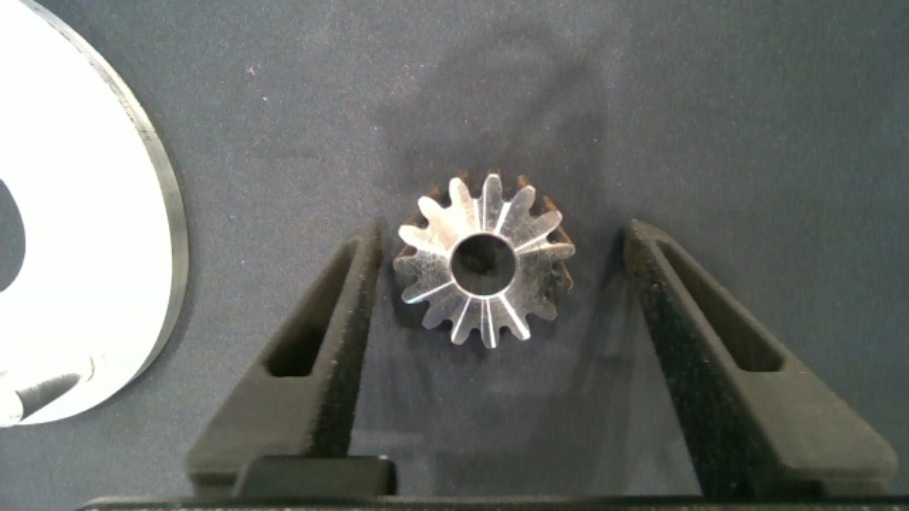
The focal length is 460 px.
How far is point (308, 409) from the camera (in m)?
0.07
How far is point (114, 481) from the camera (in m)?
0.17
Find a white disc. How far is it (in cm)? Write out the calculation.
Pixel: (93, 297)
Edge pixels: (93, 51), (93, 405)
Size in pixels = 405 - 51 = 354 px
True size ≈ 10.7 cm
Depth = focal length * true size / size in pixels = 460 * 10.7 / 354 = 13.9 cm
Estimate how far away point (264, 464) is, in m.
0.06
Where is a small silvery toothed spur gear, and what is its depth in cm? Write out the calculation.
Pixel: (487, 254)
Edge pixels: (457, 342), (502, 186)
Size in pixels = sqrt((502 - 457)^2 + (342 - 186)^2) = 162 px
True size ≈ 4.1 cm
Depth = focal length * true size / size in pixels = 460 * 4.1 / 162 = 11.6 cm
